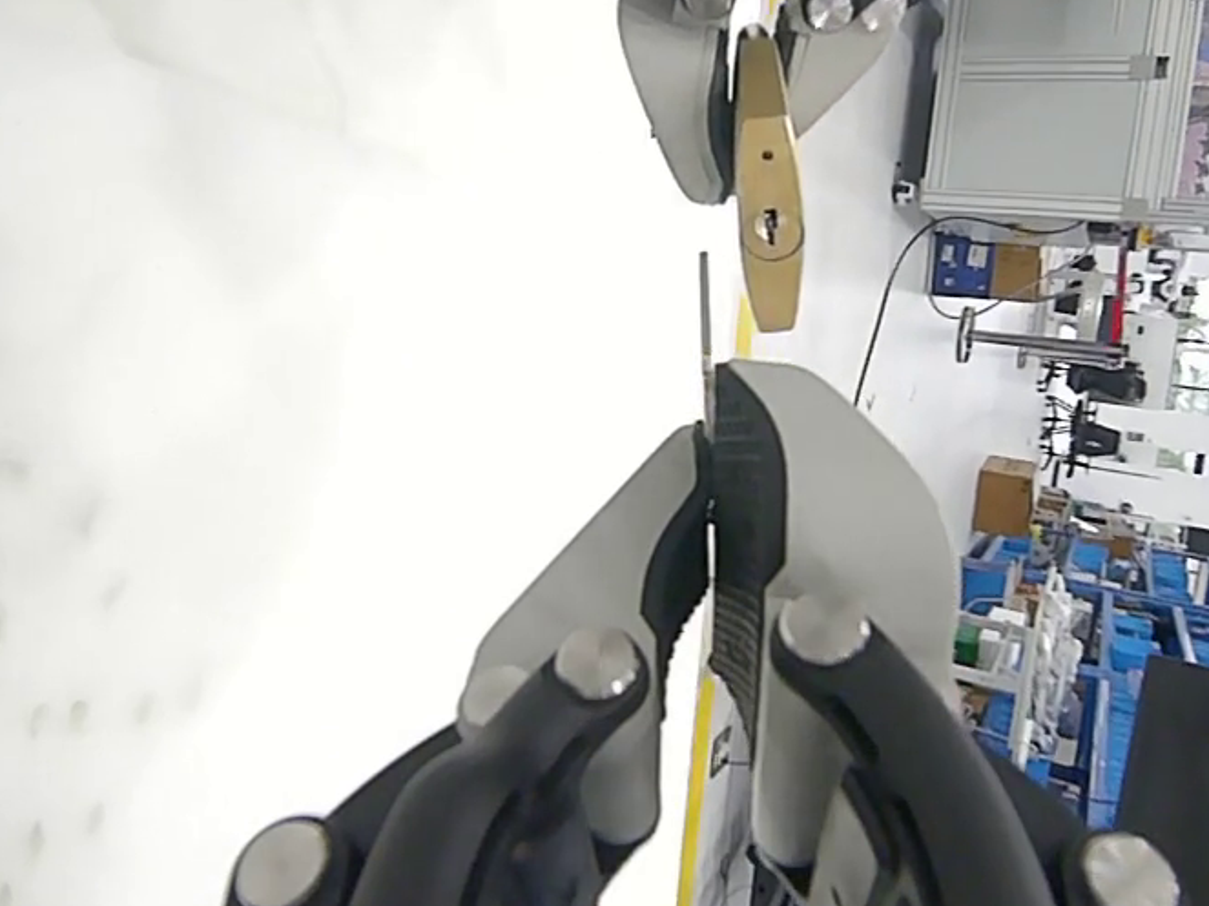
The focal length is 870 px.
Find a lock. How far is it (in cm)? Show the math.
Pixel: (768, 205)
Edges: (755, 28), (778, 330)
Apparent size = √((778 - 755)² + (330 - 28)²) = 303 px
Actual size ≈ 5.6 cm
Depth = focal length × actual size / apparent size = 870 × 5.6 / 303 = 16.1 cm
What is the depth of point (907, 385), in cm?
397.9
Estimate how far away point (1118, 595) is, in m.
5.612
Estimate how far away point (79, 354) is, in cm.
19.6
